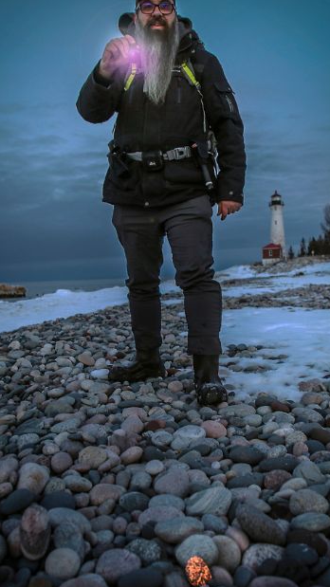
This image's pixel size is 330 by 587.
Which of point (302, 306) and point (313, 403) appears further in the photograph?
point (302, 306)

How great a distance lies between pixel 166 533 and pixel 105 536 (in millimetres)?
197

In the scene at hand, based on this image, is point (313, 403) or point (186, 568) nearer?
point (186, 568)

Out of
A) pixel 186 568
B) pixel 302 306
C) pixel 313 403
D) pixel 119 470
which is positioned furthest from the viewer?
pixel 302 306

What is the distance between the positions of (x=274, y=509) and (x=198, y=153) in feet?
7.22

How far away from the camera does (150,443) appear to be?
208cm

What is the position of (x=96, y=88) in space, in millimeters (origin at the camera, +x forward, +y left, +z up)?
(2831, 444, 1319)

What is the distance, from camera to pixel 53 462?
1.80 meters

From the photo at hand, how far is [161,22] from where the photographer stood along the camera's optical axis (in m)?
2.90

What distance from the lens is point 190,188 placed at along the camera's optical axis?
2.89m

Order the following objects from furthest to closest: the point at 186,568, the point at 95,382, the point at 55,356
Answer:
1. the point at 55,356
2. the point at 95,382
3. the point at 186,568

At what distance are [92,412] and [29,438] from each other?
0.50m

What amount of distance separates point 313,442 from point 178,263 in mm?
1448

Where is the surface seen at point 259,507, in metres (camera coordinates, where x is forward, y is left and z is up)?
(1.43, -0.33, -0.74)

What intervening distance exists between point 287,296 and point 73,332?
686cm

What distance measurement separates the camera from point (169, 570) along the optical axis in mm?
1163

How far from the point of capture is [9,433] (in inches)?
90.6

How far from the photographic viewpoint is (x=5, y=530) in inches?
52.2

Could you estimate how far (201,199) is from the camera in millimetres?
2917

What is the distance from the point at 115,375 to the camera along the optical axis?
3240 millimetres

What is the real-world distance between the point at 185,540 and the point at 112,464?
0.62m

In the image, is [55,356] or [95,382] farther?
[55,356]

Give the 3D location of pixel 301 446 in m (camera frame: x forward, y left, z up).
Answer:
(1.90, -0.62, -0.70)
